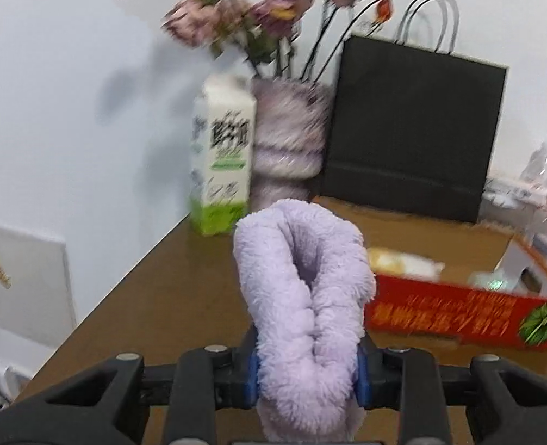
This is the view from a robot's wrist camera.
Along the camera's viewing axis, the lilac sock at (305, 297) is 13 centimeters out.
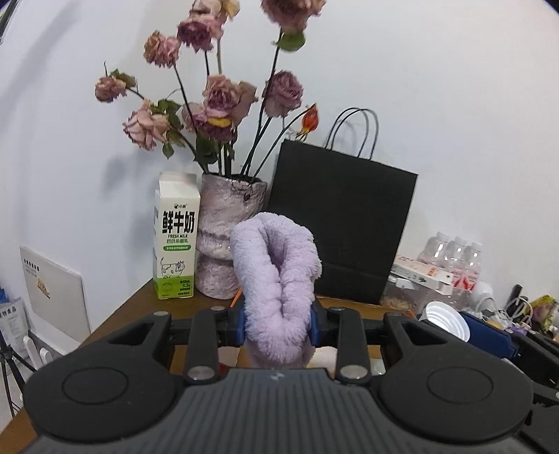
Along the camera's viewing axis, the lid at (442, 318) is 14 centimeters out.
